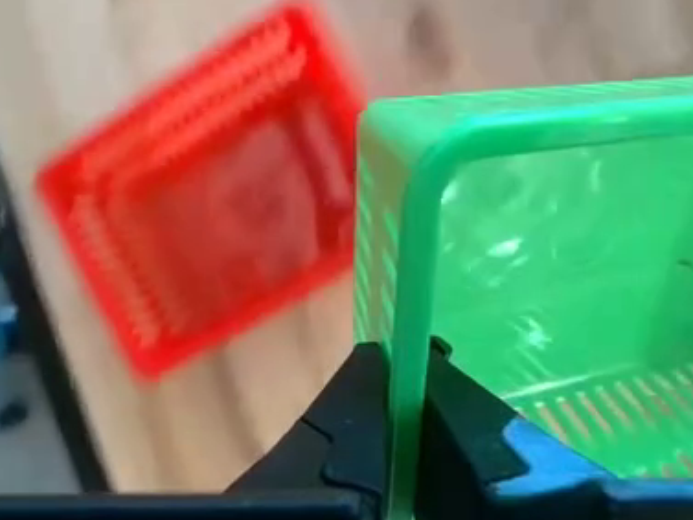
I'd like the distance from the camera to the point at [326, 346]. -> 31.1 cm from the camera.
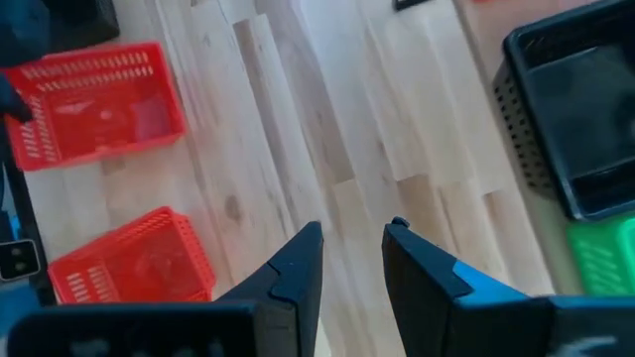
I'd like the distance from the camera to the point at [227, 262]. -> 38.9 cm from the camera.
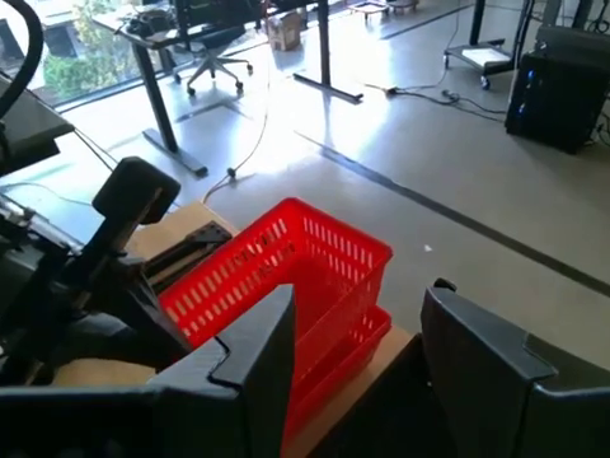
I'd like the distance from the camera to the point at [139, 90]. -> 376.9 cm from the camera.
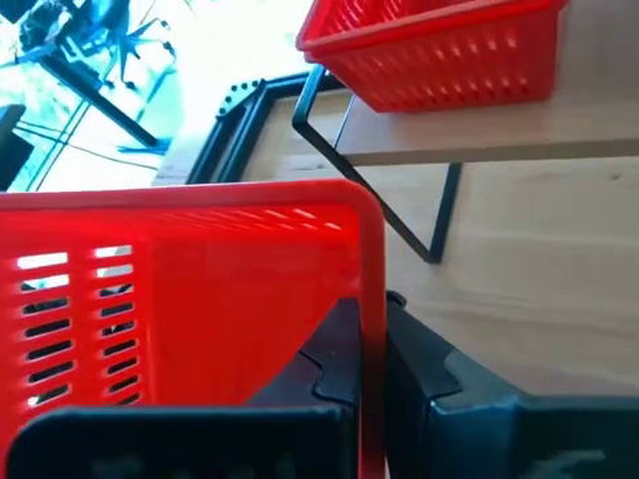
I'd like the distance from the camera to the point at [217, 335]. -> 16.4 cm from the camera.
